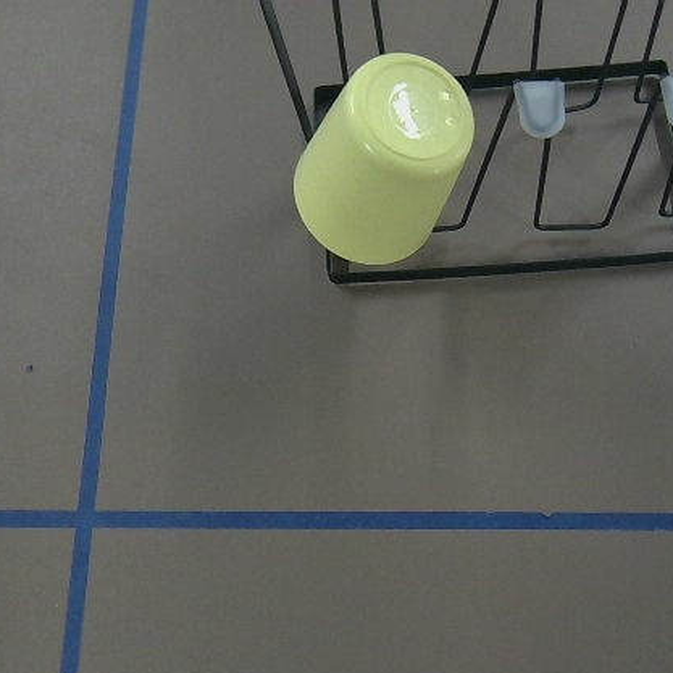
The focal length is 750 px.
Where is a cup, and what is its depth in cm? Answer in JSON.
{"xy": [378, 170], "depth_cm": 30.9}
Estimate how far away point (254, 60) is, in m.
0.502
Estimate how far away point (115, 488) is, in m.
0.445
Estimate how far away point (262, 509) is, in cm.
43.9
